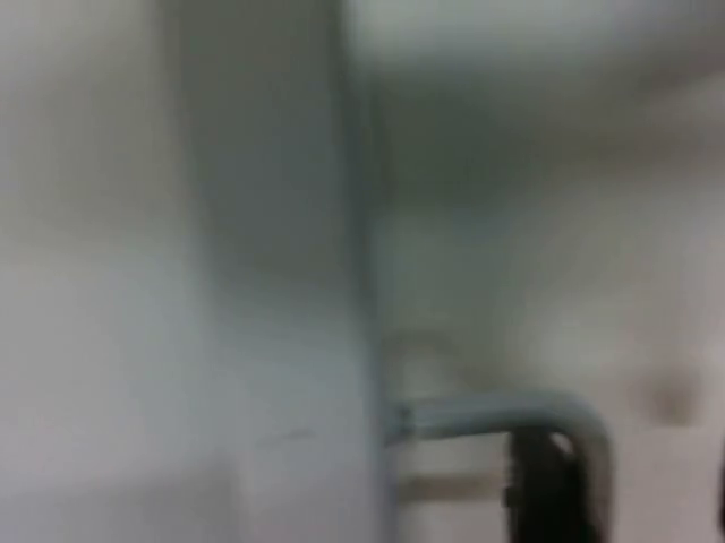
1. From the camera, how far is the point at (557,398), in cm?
Approximately 13.7 centimetres
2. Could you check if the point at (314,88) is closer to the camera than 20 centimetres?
Yes
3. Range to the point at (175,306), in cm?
Approximately 13.9 centimetres
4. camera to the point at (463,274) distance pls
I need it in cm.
Approximately 12.9 centimetres
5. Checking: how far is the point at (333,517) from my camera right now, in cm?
Approximately 15.3 centimetres
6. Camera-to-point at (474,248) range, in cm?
Approximately 12.6 centimetres
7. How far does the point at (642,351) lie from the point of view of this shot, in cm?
Approximately 12.9 centimetres
